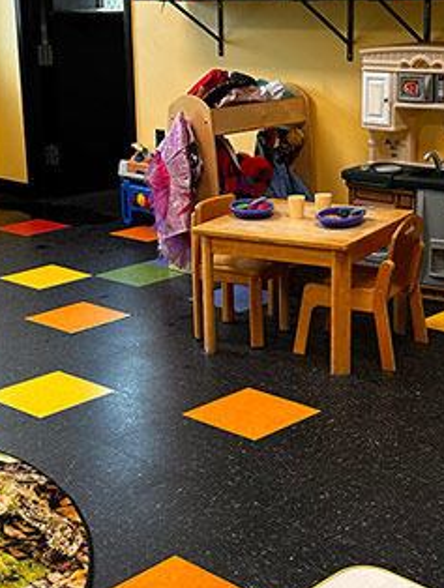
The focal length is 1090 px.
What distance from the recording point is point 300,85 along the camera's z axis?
539cm

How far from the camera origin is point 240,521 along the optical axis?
2861mm

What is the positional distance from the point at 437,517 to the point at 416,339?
1.39m

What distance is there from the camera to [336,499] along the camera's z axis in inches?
117

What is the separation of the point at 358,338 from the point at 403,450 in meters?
1.05

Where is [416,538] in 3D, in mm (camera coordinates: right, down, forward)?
(489, 613, 2755)

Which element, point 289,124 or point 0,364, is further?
point 289,124

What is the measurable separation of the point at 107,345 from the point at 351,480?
56.7 inches

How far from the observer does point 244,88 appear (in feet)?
16.6

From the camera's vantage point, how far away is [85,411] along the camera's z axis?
3601 mm

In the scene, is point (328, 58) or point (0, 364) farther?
point (328, 58)

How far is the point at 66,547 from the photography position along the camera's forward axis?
2.75 metres

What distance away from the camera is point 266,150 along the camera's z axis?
17.3 ft

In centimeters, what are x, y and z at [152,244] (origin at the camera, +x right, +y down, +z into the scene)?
(-37, -26, 578)

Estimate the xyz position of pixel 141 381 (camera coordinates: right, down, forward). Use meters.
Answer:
(-0.28, 0.31, 3.86)

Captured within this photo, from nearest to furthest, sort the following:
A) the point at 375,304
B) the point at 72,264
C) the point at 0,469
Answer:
the point at 0,469, the point at 375,304, the point at 72,264

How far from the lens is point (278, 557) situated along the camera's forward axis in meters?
2.68

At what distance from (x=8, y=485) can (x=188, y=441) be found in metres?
0.58

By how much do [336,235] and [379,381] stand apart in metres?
0.53

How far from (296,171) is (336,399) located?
2.01m

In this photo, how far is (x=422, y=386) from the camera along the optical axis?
374 centimetres

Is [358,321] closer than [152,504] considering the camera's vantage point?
No

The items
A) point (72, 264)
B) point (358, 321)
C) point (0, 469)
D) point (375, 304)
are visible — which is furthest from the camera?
point (72, 264)
